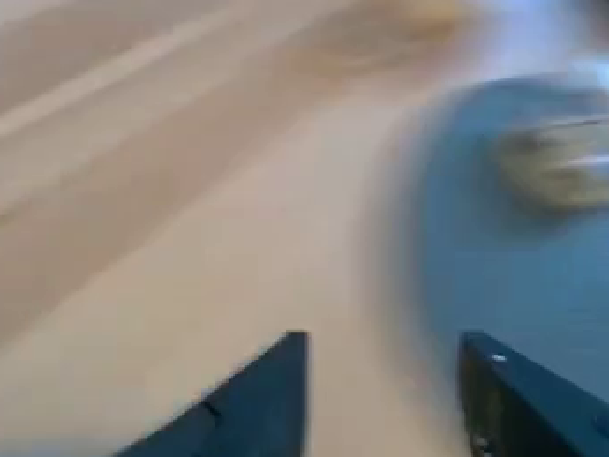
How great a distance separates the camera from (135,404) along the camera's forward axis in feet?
0.766

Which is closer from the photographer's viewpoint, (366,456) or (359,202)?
(366,456)

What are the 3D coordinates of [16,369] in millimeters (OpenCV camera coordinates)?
(-114, 56, 226)

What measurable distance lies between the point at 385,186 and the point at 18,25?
0.752ft

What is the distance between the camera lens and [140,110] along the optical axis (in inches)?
12.73

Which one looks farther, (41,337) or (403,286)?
(403,286)

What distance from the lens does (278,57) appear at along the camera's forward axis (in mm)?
390

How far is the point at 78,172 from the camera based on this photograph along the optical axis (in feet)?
0.944

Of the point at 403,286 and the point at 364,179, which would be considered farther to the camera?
the point at 364,179

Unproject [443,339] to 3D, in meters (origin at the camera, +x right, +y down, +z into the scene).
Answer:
(0.075, 0.060, 0.303)

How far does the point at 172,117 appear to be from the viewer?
328 millimetres

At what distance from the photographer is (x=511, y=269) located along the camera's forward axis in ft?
1.148

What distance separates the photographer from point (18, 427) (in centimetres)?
21.4

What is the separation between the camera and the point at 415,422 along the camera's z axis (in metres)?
0.271

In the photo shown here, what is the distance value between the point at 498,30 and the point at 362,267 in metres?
0.321

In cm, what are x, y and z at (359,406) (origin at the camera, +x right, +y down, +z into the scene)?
(2.6, 8.5, 26.6)

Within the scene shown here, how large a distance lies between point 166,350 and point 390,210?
16.0 cm

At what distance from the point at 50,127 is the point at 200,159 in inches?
3.02

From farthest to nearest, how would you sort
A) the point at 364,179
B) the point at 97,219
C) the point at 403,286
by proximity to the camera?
1. the point at 364,179
2. the point at 403,286
3. the point at 97,219

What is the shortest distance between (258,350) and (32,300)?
0.328 ft

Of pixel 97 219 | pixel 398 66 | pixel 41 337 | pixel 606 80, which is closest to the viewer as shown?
pixel 41 337

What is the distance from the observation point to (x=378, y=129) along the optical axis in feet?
1.258

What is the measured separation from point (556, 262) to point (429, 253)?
0.319 feet
